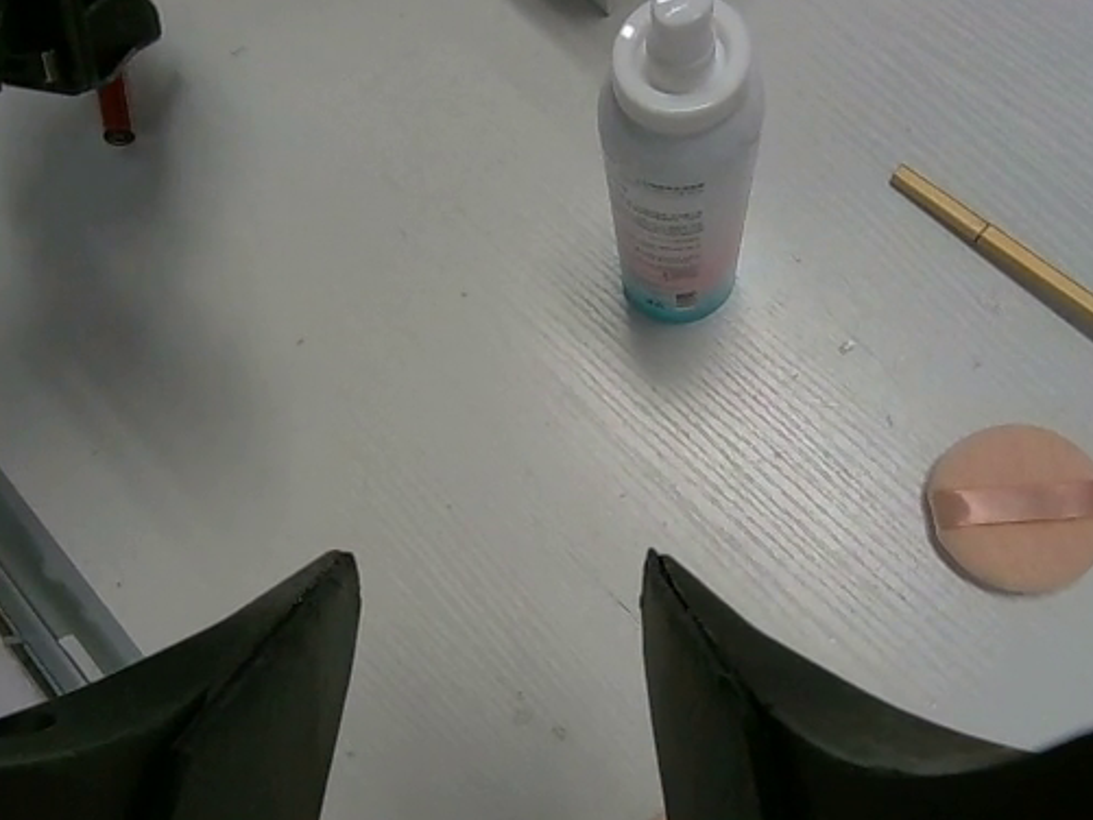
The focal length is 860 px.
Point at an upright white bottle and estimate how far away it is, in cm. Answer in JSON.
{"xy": [683, 149], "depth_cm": 21.5}
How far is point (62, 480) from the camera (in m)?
0.37
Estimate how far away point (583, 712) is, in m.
0.32
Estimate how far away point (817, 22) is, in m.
0.35
